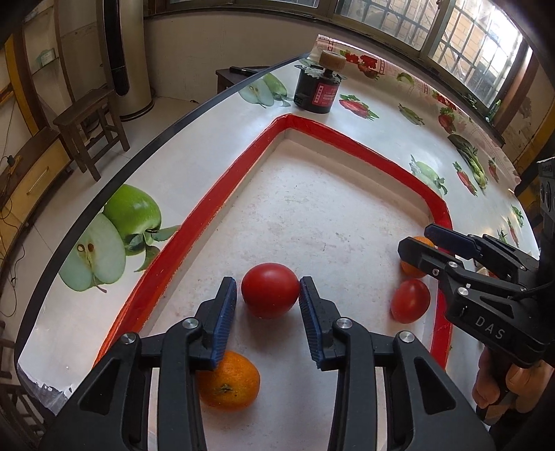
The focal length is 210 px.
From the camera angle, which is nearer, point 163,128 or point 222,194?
point 222,194

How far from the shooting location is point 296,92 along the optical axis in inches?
10.03

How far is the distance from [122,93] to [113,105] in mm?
445

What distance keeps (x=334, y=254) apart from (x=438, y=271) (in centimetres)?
7.9

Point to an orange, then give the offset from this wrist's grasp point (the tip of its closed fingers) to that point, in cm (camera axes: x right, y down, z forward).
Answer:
(230, 380), offset (-1.6, 3.5, -5.2)

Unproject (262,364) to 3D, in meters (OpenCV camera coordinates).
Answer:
(-0.002, 0.082, 0.109)

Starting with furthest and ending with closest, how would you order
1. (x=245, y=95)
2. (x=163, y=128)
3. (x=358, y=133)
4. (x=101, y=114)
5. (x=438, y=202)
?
(x=163, y=128), (x=101, y=114), (x=358, y=133), (x=245, y=95), (x=438, y=202)

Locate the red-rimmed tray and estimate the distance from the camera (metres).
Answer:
[215,204], 0.139 metres

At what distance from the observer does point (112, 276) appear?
0.115 meters

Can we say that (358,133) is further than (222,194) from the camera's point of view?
Yes

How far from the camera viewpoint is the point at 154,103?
1.502 meters

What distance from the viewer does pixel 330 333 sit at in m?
0.073

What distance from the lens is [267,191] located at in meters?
0.174

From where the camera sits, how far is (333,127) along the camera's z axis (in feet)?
0.827

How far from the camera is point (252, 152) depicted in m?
0.163

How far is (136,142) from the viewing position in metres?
1.229

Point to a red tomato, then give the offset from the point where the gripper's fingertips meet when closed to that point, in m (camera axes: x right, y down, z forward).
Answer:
[270, 290], offset (0.002, -0.003, -0.024)

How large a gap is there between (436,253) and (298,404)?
134mm

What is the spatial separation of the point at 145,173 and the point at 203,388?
0.151 metres

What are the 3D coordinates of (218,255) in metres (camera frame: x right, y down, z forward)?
(-0.033, 0.019, 0.141)
